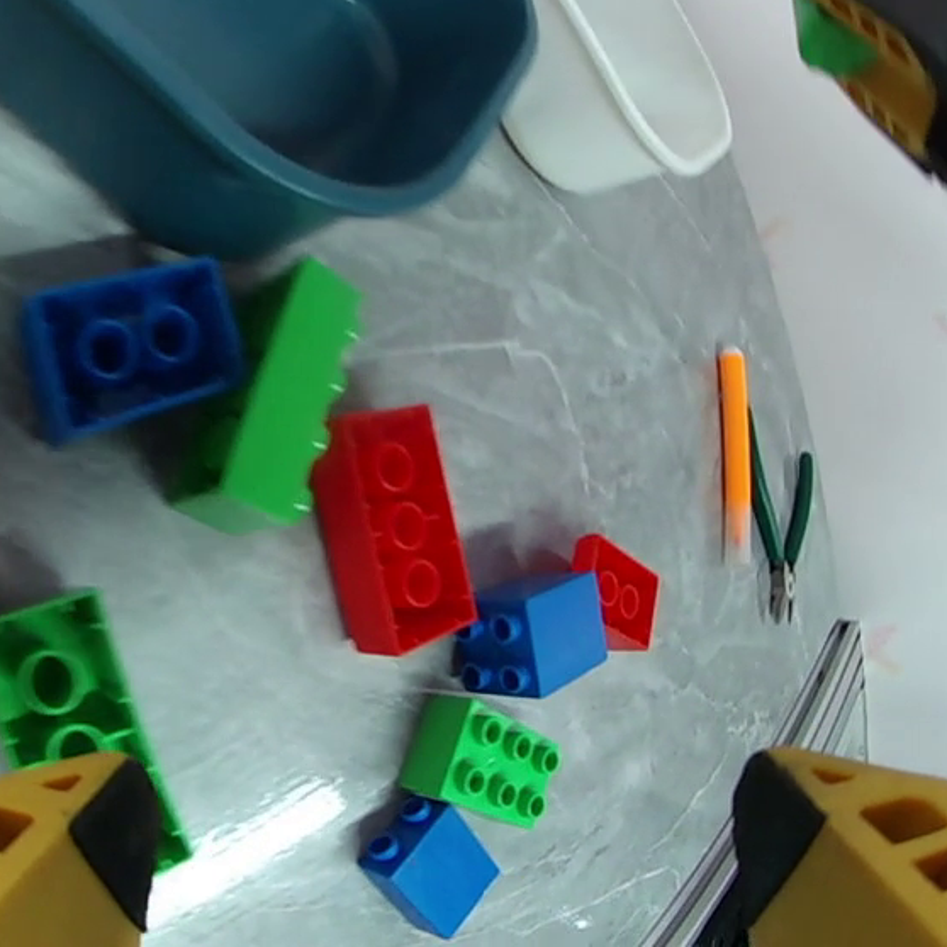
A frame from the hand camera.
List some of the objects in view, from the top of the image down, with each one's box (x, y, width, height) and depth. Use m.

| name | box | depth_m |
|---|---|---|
| blue toy brick | [22, 258, 222, 188] | 0.143 |
| orange marker | [718, 348, 34, 215] | 0.406 |
| red toy brick | [312, 406, 165, 249] | 0.190 |
| green handled pliers | [748, 411, 67, 212] | 0.434 |
| red toy brick | [572, 535, 88, 115] | 0.265 |
| blue toy brick | [457, 572, 151, 126] | 0.206 |
| blue toy brick | [358, 796, 141, 143] | 0.183 |

